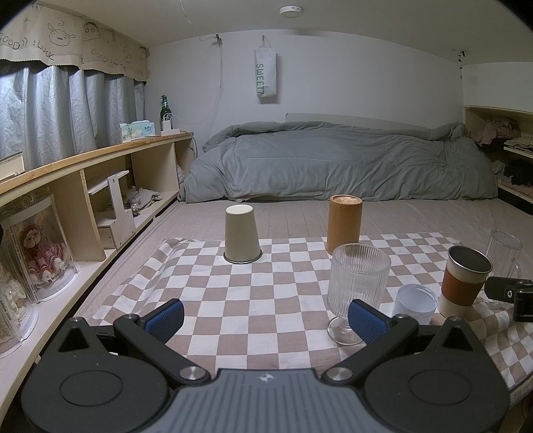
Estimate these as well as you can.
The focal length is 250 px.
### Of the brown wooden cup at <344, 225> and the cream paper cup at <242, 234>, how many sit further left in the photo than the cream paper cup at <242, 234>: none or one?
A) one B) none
B)

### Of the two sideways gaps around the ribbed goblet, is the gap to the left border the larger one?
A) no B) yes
B)

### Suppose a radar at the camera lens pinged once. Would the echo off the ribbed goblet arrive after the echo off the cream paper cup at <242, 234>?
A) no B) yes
A)

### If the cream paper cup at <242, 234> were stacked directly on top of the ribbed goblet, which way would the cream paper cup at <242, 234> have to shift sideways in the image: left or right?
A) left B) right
B)

